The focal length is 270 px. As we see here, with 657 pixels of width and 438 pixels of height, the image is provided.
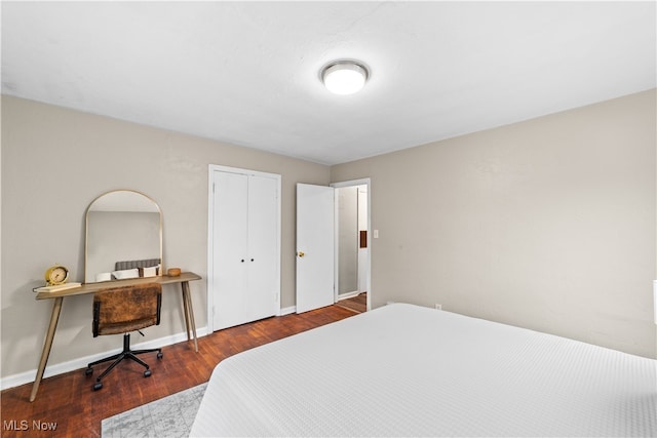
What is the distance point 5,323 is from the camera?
215 centimetres

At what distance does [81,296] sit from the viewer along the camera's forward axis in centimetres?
248

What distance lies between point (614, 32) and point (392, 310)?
7.25 ft

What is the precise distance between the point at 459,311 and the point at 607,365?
5.69 feet

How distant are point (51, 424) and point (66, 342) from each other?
2.80ft

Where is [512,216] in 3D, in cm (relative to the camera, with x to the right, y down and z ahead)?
(187, -2, 272)

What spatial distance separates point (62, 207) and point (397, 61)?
9.99ft

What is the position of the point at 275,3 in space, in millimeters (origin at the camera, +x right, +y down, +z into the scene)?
(-249, -1017, 1270)

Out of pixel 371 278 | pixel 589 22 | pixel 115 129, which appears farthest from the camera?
pixel 371 278

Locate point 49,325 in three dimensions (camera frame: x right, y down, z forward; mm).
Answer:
(-2256, 864, 2178)

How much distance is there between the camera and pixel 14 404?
77.3 inches

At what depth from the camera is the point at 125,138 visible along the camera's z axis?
8.93ft

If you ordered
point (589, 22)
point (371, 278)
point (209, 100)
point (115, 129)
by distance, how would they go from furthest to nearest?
point (371, 278) > point (115, 129) > point (209, 100) > point (589, 22)

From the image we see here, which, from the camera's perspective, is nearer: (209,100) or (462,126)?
(209,100)

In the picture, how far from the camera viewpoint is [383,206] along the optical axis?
3865 mm

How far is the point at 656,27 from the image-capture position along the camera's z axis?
56.2 inches

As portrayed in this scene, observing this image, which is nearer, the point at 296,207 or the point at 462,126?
the point at 462,126

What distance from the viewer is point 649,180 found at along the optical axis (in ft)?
6.82

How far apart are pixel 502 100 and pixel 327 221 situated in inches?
112

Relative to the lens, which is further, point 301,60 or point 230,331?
point 230,331

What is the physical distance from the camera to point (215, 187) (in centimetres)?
334

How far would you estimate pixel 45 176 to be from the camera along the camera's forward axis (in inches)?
92.0

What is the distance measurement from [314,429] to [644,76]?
3.03 meters
